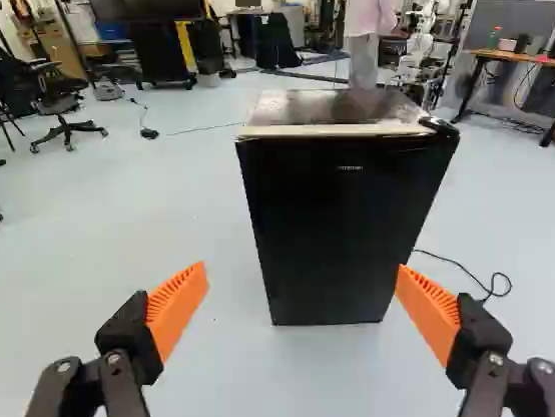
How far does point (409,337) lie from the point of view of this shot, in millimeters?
About 894 millimeters from the camera.
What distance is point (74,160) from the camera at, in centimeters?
It's about 239 centimeters away.
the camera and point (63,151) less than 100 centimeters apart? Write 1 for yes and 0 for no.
0
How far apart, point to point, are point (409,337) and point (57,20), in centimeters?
Estimated: 639 centimeters.
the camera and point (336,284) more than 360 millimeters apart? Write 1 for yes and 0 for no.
1
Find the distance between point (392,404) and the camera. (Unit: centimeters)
It's roughly 73 centimeters from the lens.
